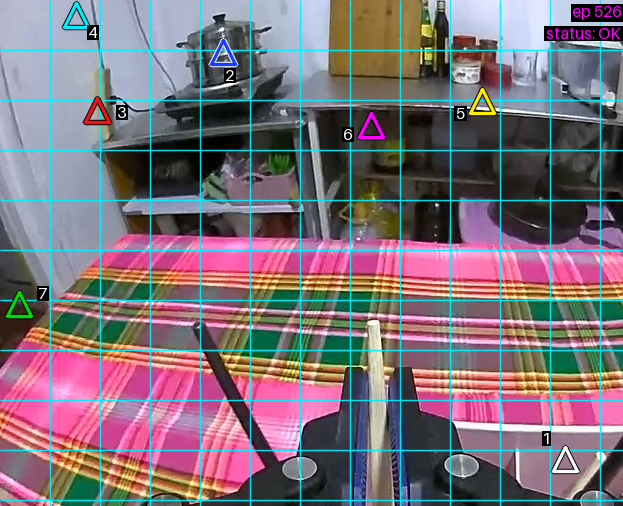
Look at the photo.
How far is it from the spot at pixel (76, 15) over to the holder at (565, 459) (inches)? roughly 61.0 inches
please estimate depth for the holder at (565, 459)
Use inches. roughly 6.3 inches
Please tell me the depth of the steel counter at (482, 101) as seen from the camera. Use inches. roughly 41.6 inches
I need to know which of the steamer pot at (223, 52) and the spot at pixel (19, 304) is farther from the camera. the spot at pixel (19, 304)
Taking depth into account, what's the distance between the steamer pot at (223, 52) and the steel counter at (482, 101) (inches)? roughly 30.4 inches
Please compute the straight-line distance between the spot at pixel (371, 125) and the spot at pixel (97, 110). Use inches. roughly 36.5 inches
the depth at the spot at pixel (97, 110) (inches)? roughly 50.2 inches
